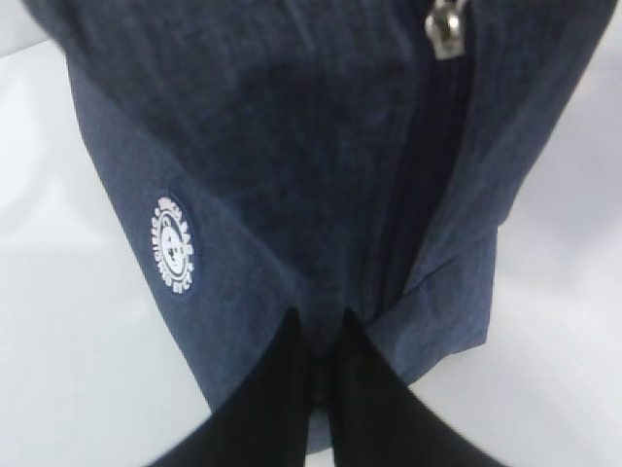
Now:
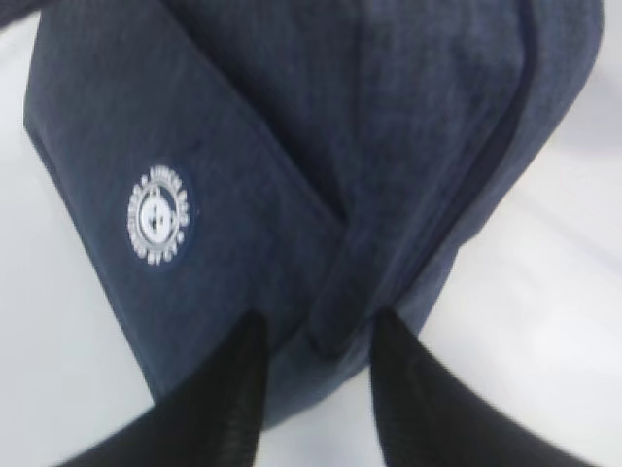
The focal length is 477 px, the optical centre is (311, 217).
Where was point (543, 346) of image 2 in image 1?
out of view
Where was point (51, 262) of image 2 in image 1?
[108, 435]
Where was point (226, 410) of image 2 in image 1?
on the gripper
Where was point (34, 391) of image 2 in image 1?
out of view
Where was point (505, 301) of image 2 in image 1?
out of view
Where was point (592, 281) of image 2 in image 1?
out of view
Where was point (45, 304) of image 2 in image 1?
out of view
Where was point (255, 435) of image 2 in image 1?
on the gripper
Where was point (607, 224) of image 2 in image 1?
out of view
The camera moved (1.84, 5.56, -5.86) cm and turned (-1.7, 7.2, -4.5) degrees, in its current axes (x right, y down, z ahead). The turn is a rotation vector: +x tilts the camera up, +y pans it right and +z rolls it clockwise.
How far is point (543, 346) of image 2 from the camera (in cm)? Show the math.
Match in image 1: out of view, so can't triangulate
Depth ≈ 25.6 cm
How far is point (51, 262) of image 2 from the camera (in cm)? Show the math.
Match in image 1: (108, 435)
Lens distortion: small
Corrected for the turn = (108, 435) rotated by (1.7, -7.2, 4.5) degrees = (19, 412)
Parallax in y = 412 − 262 = 150 px
Pixels from centre = 412 − 217 = 195 px
Depth = (focal length × move down − pixels from centre × move ahead) / parallax = (477 × 5.56 − 195 × (-5.86)) / 150 = (2652.12 − (-1142.7)) / 150 = 3794.82 / 150 = 25.3 cm
